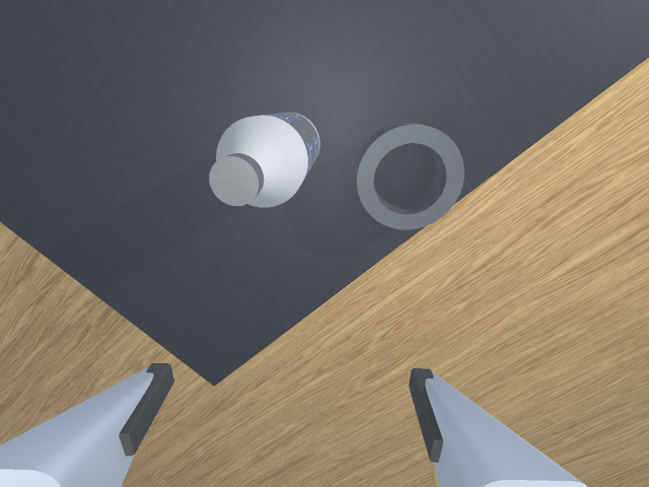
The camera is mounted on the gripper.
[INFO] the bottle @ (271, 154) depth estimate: 22.1 cm
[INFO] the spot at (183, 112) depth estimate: 38.1 cm
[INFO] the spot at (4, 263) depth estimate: 143.5 cm
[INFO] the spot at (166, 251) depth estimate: 45.5 cm
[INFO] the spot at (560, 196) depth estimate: 116.3 cm
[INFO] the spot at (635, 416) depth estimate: 153.1 cm
